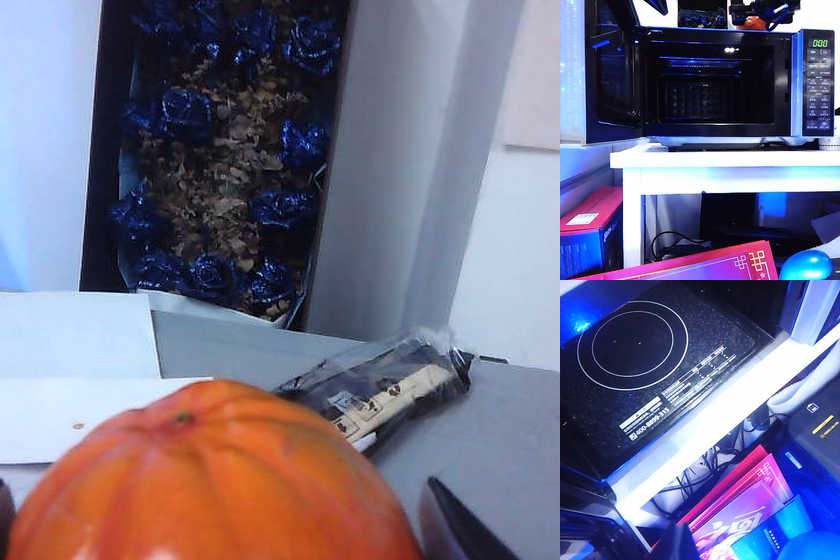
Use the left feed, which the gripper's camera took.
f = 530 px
(1) Camera distance of the orange @ column 214, row 478?
[a] 13 inches [b] 6 inches [c] 2 inches [d] 3 inches
Solution: [d]
(2) In terms of distance from the camera, does pixel column 481, row 220 exceed pixel column 191, row 478?
[a] Yes [b] No
Solution: [a]
(3) what depth is pixel column 467, row 85 at
[a] 6 inches [b] 19 inches [c] 34 inches [d] 11 inches
Solution: [b]
(4) Which is closer to the camera if you compare pixel column 407, row 240 and pixel column 492, row 255?
[a] pixel column 492, row 255 [b] pixel column 407, row 240
Solution: [a]
(5) Tell me the distance between the camera and pixel column 348, row 366.
[a] 15 inches [b] 10 inches [c] 7 inches
Solution: [b]
(6) Pixel column 546, row 203 is how far from the camera?
[a] 27 inches [b] 9 inches [c] 16 inches
Solution: [c]
